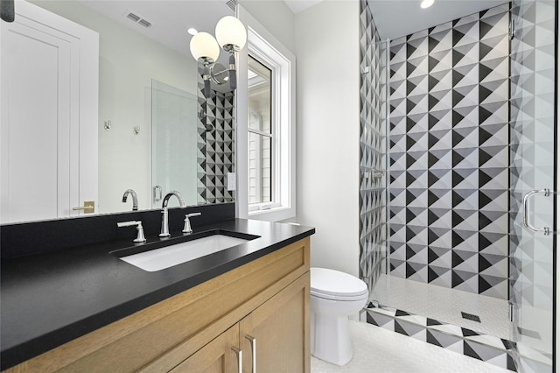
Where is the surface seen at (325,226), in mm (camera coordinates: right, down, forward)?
(379, 335, 2062)

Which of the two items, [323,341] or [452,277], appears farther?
[452,277]

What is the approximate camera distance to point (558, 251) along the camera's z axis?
1.09 metres

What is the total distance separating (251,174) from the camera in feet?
6.59

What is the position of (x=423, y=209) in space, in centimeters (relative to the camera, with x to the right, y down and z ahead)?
(151, 24, 258)

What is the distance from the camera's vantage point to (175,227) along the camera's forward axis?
3.77 ft

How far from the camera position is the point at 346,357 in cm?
151

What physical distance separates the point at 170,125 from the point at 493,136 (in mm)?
2724

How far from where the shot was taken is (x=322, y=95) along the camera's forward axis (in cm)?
206

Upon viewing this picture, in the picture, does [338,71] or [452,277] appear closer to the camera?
[338,71]

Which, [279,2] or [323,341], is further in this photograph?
[279,2]

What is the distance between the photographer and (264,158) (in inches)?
83.4

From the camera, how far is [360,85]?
1.91 metres

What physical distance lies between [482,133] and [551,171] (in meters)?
1.38

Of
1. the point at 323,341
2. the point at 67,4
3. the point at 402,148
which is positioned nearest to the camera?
the point at 67,4

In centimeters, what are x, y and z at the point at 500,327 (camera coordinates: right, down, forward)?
(158, 100, 175)

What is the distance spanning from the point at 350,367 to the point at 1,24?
6.89ft

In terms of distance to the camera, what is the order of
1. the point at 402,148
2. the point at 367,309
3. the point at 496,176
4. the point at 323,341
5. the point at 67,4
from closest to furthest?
the point at 67,4
the point at 323,341
the point at 367,309
the point at 496,176
the point at 402,148

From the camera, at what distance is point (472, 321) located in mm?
1826

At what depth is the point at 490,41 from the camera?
2.26m

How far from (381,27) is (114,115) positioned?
8.59 ft

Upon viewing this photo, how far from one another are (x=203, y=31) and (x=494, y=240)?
289 centimetres

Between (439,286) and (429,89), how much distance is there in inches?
79.2
